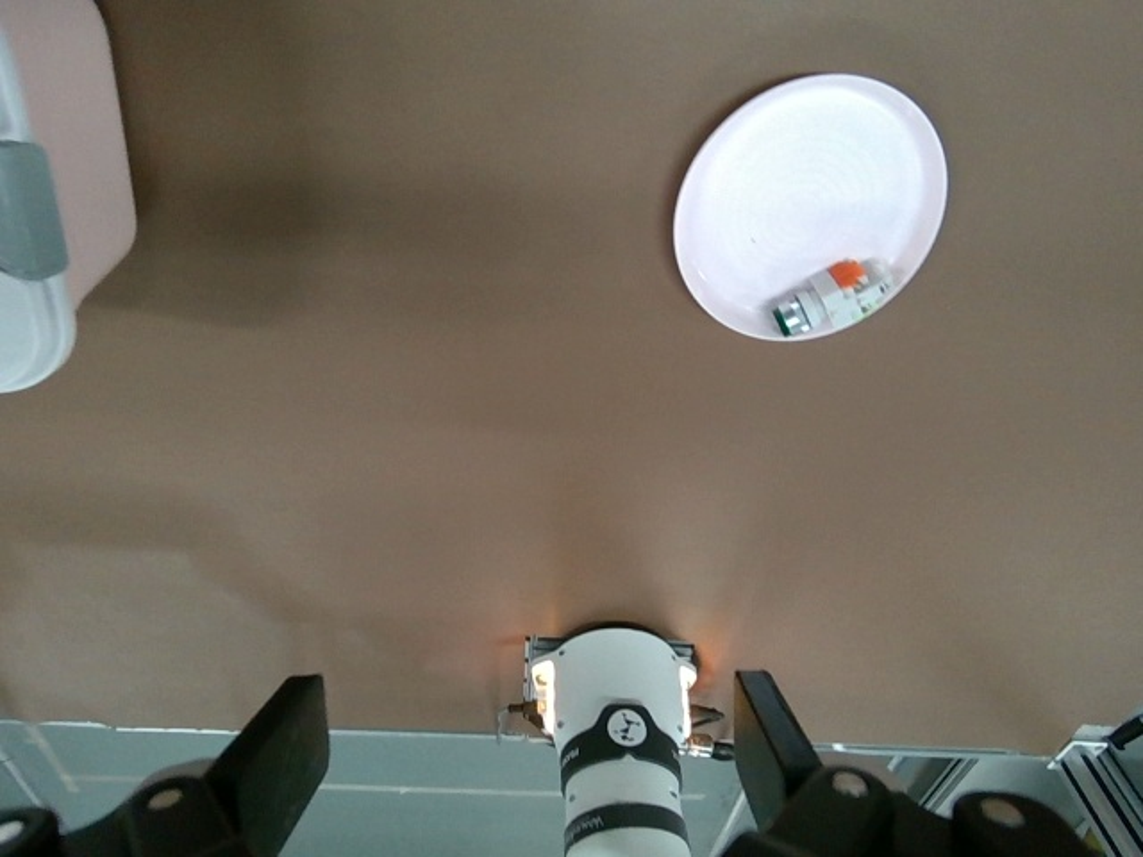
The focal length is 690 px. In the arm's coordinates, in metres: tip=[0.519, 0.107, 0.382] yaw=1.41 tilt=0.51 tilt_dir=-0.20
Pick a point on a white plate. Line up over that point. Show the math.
White plate: at (824, 174)
Going straight down, the gripper lands at: (562, 192)
Error right in the picture ~ 0.179 m
Error up in the picture ~ 0.012 m
Picture right, in the arm's axes = (cos(yaw), sin(yaw)) = (cos(1.41), sin(1.41)) = (0.160, 0.987)
Picture up, in the arm's axes = (-sin(yaw), cos(yaw)) = (-0.987, 0.160)
Move = error right * picture right + error up * picture up = 0.179 * (0.160, 0.987) + 0.012 * (-0.987, 0.160) = (0.017, 0.179) m
Goal = tip + move = (0.519, 0.107) + (0.017, 0.179) = (0.536, 0.286) m
Distance to move = sqrt(0.017**2 + 0.179**2) = 0.180 m
Lined up before moving (within 0.02 m)? 0.180 >= 0.02, so no
